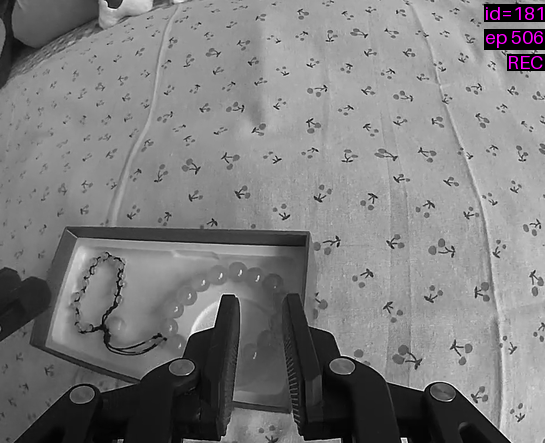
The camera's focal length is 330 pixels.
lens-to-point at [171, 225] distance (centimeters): 25
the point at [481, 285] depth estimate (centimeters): 18
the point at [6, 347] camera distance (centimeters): 22
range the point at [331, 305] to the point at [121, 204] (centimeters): 20
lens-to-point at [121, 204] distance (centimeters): 27
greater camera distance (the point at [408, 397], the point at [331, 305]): point at [331, 305]
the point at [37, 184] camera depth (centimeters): 31
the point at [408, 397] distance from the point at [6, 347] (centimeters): 33
